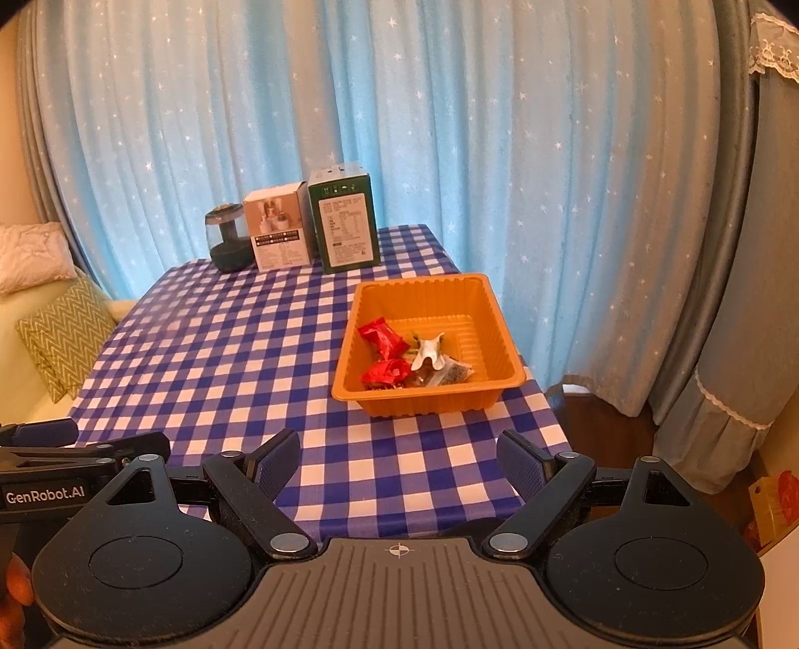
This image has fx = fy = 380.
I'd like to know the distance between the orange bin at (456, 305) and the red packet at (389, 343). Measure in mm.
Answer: About 163 mm.
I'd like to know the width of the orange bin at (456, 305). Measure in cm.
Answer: About 21.8 cm.
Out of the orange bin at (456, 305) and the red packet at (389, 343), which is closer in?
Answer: The red packet.
